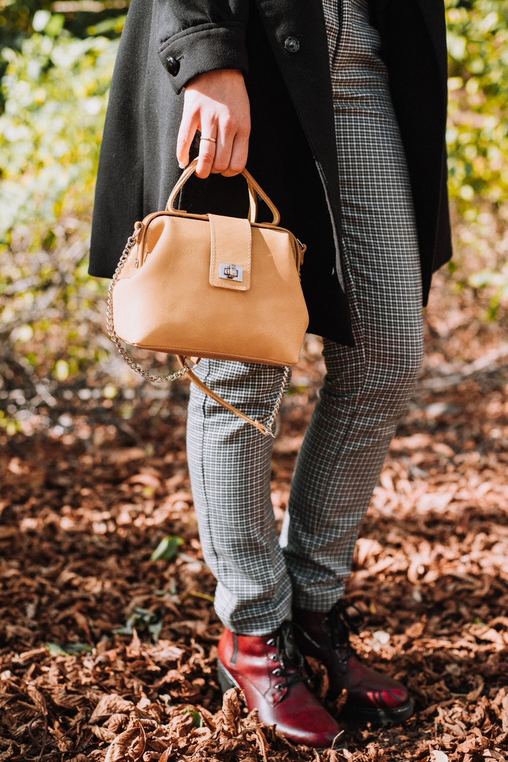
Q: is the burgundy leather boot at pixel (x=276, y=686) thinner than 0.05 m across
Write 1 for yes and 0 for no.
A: 0
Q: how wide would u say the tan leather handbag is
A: 0.25 m
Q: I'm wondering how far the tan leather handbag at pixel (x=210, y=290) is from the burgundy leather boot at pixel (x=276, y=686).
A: 0.55 m
